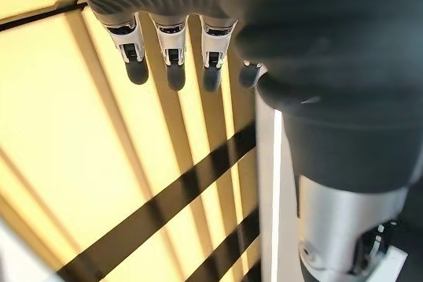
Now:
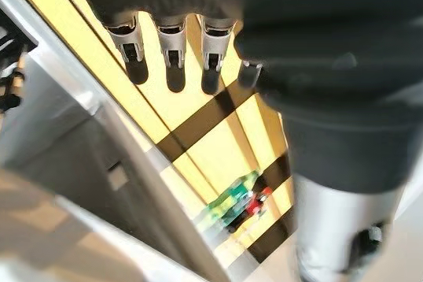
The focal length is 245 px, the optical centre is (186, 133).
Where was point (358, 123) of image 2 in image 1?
on the gripper
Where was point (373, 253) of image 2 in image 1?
on the gripper
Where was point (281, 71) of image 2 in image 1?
on the gripper
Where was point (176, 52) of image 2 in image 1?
on the gripper
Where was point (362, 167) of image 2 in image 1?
on the gripper
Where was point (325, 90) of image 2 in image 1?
on the gripper
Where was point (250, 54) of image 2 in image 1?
on the gripper
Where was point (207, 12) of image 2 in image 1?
on the gripper
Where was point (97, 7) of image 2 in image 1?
on the gripper
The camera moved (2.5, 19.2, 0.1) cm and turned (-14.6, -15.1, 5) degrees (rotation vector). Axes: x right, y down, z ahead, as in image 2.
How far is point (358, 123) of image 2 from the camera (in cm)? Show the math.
In image 1: it moves with the camera, so can't triangulate
Depth ≈ 6.1 cm
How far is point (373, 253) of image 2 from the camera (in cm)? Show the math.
In image 1: it moves with the camera, so can't triangulate
Depth ≈ 8.9 cm
